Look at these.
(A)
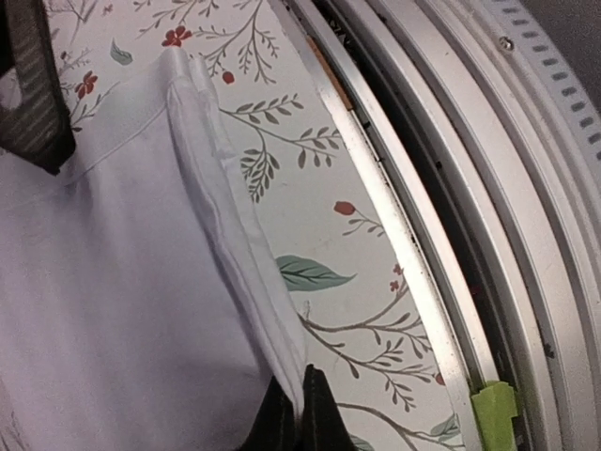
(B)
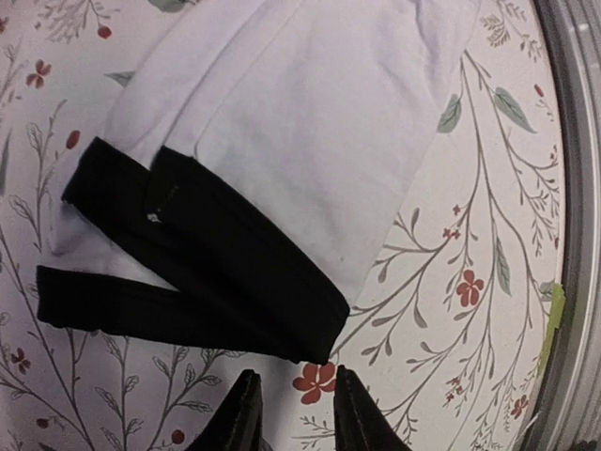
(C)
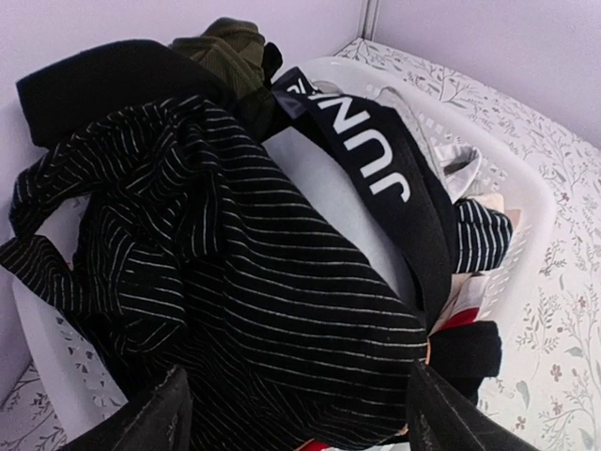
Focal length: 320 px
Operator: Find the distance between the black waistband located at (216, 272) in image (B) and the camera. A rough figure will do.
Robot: Roughly 10 centimetres
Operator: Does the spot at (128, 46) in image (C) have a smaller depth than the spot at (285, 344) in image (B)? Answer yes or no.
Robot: No
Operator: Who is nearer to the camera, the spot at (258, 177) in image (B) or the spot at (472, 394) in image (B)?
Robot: The spot at (258, 177) in image (B)
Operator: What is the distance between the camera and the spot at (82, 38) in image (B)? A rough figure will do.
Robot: Roughly 10 centimetres
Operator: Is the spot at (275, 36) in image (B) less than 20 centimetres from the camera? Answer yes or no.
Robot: Yes
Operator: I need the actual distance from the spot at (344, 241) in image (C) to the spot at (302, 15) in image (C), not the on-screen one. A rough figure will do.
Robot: Roughly 41 centimetres
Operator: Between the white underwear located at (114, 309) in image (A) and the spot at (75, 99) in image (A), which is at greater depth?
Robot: The spot at (75, 99) in image (A)
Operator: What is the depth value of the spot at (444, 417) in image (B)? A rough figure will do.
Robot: Roughly 12 centimetres
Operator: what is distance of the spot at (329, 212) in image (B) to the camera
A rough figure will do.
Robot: Roughly 11 centimetres
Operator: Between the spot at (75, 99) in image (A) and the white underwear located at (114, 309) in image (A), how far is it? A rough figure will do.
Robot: Roughly 13 centimetres
